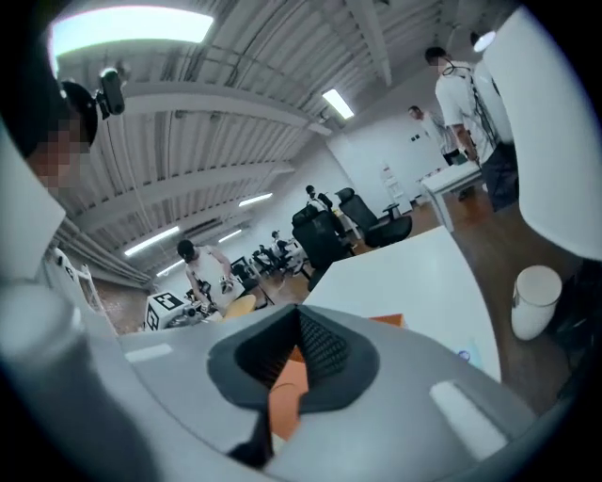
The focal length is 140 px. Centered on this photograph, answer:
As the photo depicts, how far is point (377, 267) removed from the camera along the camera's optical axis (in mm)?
520

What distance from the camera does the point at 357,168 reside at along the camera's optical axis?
3.14 metres

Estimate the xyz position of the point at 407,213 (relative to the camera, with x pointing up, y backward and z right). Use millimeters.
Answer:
(548, -2726, 2397)

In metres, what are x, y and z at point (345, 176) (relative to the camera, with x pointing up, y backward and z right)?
(1.617, -3.489, 1.178)

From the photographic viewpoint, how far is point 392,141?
2575mm

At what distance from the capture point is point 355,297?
1.471ft

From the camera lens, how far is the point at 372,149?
285.0 centimetres

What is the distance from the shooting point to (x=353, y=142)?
2989 millimetres

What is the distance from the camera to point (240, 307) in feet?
3.73

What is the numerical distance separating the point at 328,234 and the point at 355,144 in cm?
282.3

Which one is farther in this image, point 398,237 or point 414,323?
point 398,237

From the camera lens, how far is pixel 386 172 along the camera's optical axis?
9.172 feet

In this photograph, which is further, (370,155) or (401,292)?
(370,155)

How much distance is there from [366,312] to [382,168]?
3507 millimetres

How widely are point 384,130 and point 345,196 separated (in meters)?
2.57

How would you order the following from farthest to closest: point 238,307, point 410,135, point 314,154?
1. point 314,154
2. point 410,135
3. point 238,307

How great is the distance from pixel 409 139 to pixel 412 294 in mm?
3812

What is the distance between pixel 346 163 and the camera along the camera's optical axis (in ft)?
10.58

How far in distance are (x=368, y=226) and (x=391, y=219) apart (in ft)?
1.46

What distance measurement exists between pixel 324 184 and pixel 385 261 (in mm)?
3699

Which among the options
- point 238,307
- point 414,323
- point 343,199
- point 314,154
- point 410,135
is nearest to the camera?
point 414,323

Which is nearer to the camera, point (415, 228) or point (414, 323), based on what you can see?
point (414, 323)

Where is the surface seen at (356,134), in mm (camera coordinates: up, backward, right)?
(2531, -2889, 1342)
